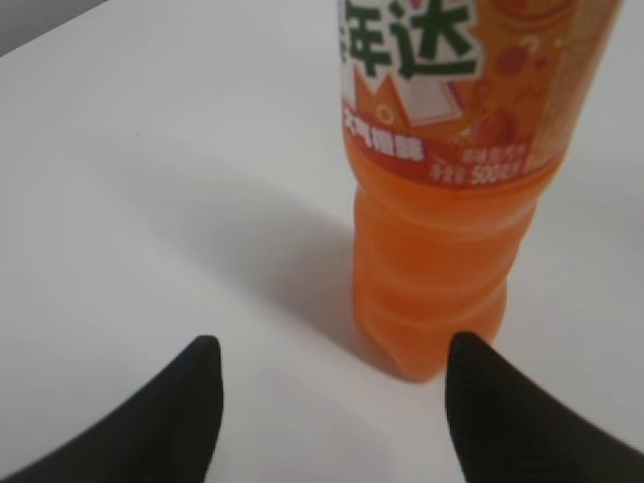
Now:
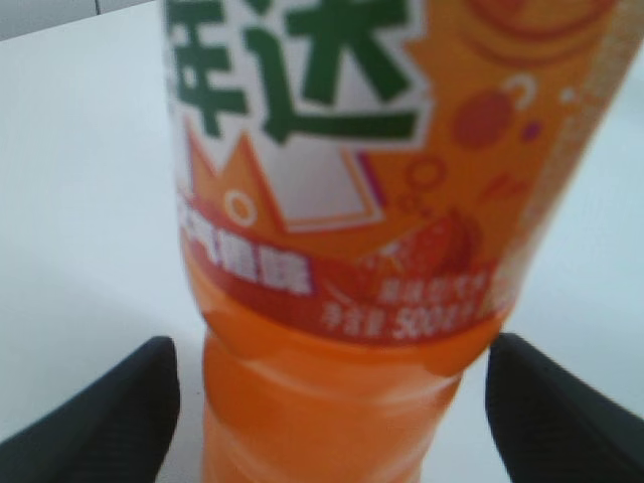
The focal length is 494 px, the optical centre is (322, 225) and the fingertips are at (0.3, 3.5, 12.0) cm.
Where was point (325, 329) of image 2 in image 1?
[432, 180]
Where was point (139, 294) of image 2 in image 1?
[298, 183]
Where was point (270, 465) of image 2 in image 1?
[398, 274]
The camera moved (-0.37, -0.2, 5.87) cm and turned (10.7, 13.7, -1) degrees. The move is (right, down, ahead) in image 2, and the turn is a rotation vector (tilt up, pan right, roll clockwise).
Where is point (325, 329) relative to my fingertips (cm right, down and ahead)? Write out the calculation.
In image 1: (432, 180)
Lens distortion: small
Without the rotation = (432, 180) rotated by (-10.7, -13.7, 1) degrees = (312, 274)
Disparity in y = 274 − 329 = -55 px
Pixels from centre = 274 − 225 = 49 px
Depth = (focal length × move down − pixels from centre × move ahead) ÷ disparity = (494 × (-0.2) − 49 × 5.87) ÷ (-55) = (-98.8 − 287.63) ÷ (-55) = -386.43 ÷ (-55) = 7.0 cm
Right of the camera = (x − centre x) × depth ÷ focal length = (325 − 322) × 7.0 ÷ 494 = 0.0 cm
Down from the camera = (y − centre y) × depth ÷ focal length = (329 − 225) × 7.0 ÷ 494 = 1.5 cm
From the fingertips = (right, down, depth) − fingertips = (0.0, 1.5, 7.0) − (0.3, 3.5, 12.0) = (-0.3, -2.0, -5.0) cm
Between the fingers? no
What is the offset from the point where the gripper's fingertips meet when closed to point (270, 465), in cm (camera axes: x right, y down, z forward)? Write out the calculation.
In image 1: (398, 274)
Lens distortion: small
Without the rotation = (398, 274) rotated by (-10.7, -13.7, 1) degrees = (278, 370)
Disparity in y = 370 − 465 = -95 px
Pixels from centre = 370 − 225 = 145 px
Depth = (focal length × move down − pixels from centre × move ahead) ÷ disparity = (494 × (-0.2) − 145 × 5.87) ÷ (-95) = (-98.8 − 851.15) ÷ (-95) = -949.95 ÷ (-95) = 10.0 cm
Right of the camera = (x − centre x) × depth ÷ focal length = (270 − 322) × 10.0 ÷ 494 = -1.1 cm
Down from the camera = (y − centre y) × depth ÷ focal length = (465 − 225) × 10.0 ÷ 494 = 4.9 cm
From the fingertips = (right, down, depth) − fingertips = (-1.1, 4.9, 10.0) − (0.3, 3.5, 12.0) = (-1.4, 1.4, -2.0) cm
Between the fingers? yes
